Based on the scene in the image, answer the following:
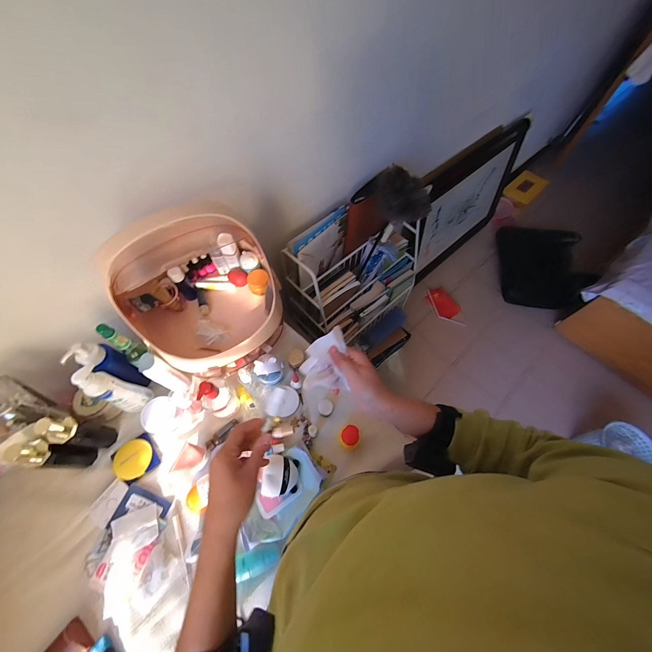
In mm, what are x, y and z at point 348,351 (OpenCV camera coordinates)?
(34, 39, 444)

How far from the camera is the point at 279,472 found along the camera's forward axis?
0.588 metres

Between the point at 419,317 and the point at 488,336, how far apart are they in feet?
1.258

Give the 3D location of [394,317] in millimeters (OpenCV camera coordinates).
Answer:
(326, -39, 1369)

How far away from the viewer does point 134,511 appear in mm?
584

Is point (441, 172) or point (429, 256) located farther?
point (429, 256)

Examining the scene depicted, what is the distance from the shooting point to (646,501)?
7.65 inches

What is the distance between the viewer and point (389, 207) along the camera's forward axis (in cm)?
81.7

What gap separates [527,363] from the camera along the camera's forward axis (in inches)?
61.29

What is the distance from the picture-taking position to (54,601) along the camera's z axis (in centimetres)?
53.3

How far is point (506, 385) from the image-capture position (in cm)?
150.5

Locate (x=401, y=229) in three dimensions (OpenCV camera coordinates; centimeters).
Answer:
(29.6, -37.8, 112.9)

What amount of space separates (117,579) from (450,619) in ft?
2.130

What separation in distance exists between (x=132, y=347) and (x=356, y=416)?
0.509 m

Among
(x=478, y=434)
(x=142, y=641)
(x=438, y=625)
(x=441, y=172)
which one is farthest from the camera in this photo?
(x=441, y=172)

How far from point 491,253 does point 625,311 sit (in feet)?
2.553

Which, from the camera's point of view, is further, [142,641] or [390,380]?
[390,380]

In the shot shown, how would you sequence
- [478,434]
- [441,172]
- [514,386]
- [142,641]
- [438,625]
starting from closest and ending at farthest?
[438,625]
[478,434]
[142,641]
[441,172]
[514,386]

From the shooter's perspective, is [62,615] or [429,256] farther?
[429,256]

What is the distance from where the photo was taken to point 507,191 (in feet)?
6.810

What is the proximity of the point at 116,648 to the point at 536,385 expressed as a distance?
5.912ft

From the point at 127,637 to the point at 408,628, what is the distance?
0.614 metres

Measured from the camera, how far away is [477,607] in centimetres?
18.6
